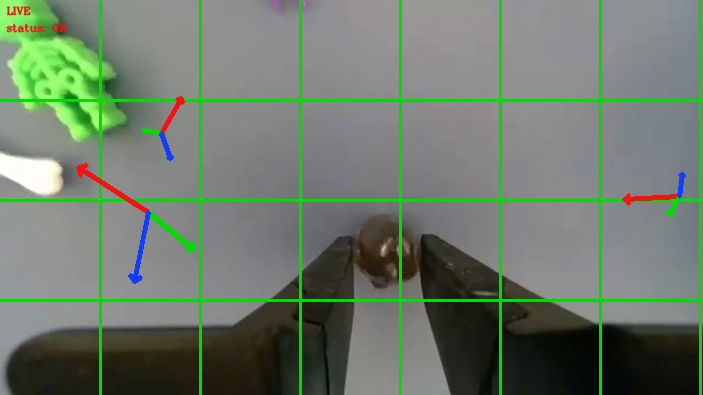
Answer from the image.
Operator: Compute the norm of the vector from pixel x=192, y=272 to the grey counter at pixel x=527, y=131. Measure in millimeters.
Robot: 108 millimeters.
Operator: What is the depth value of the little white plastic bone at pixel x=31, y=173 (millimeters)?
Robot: 91 millimeters.
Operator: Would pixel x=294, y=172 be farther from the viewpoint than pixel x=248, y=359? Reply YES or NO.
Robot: YES.
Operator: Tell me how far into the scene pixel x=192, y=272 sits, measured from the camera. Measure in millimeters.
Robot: 106 millimeters.
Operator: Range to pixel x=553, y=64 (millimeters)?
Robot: 99 millimeters.
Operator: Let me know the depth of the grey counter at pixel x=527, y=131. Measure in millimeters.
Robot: 104 millimeters.
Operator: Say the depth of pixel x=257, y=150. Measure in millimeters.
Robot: 98 millimeters.
